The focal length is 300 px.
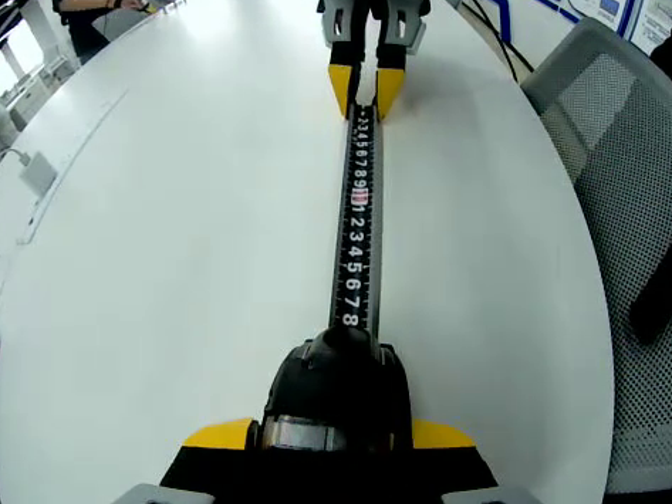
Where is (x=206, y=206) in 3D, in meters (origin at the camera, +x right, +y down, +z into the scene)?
(-0.102, -0.038, 0.221)

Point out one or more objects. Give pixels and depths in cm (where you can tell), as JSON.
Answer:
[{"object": "mesh office chair", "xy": [667, 296]}, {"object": "case", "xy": [334, 429]}, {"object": "blade", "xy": [358, 222], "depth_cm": 19.7}]

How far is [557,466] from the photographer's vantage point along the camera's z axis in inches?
4.65

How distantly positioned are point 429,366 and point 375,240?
0.085m

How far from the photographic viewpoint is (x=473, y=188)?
216 mm

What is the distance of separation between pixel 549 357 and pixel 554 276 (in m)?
0.061

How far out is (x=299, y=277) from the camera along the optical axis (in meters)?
0.188

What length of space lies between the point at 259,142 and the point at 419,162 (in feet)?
0.455

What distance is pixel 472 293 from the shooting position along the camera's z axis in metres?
0.177

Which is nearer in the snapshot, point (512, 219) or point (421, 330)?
point (421, 330)

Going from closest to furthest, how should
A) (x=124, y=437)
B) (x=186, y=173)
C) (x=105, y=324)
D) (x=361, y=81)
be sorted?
(x=124, y=437), (x=105, y=324), (x=186, y=173), (x=361, y=81)

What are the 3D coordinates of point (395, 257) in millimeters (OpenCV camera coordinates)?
(38, 3, 191)

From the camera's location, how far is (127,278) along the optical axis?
0.196 metres

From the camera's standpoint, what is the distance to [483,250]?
19.1 centimetres

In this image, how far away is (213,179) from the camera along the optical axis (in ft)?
0.767

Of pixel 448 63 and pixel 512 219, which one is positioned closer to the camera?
pixel 512 219

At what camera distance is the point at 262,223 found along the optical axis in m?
0.209

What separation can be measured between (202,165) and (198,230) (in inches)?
2.84
